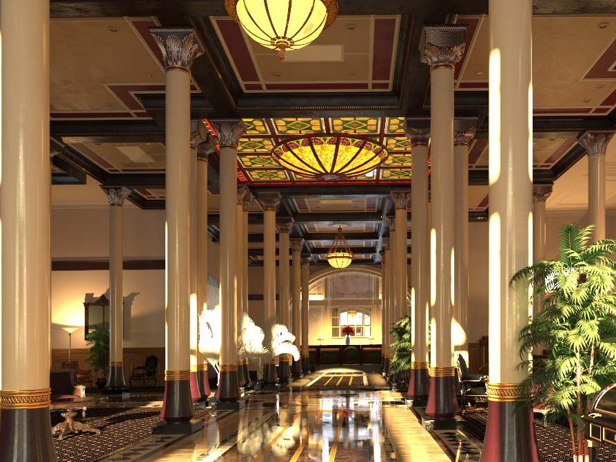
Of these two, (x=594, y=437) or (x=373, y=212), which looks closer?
(x=594, y=437)

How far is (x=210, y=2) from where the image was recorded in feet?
29.4

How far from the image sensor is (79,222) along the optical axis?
71.7 ft

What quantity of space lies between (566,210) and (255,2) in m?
18.9

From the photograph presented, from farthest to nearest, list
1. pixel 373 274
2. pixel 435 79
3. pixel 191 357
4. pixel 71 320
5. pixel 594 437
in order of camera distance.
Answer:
pixel 373 274 > pixel 71 320 > pixel 191 357 > pixel 435 79 > pixel 594 437

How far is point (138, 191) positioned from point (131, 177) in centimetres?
189

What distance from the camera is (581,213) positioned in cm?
2247

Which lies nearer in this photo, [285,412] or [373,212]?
[285,412]

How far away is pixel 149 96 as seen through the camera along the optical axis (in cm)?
1270

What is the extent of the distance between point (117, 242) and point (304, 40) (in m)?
12.4

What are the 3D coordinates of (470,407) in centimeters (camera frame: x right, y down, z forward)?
(302, 321, 1045)

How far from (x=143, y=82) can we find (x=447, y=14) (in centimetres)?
590

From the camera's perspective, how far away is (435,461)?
589cm

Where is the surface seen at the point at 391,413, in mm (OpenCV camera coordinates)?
(1547, 3292, 10481)

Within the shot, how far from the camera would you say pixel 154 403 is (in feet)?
44.7

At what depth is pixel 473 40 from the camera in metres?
10.3

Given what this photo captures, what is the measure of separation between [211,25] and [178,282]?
4.00m

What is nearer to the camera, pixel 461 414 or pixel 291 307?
pixel 461 414

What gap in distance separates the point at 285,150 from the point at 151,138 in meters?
3.02

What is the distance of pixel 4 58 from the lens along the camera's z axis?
5331 millimetres

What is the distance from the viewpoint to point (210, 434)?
8.44 metres

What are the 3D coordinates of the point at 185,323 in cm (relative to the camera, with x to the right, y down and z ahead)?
(-180, 138, 898)

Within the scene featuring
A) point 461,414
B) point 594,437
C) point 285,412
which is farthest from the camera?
point 285,412
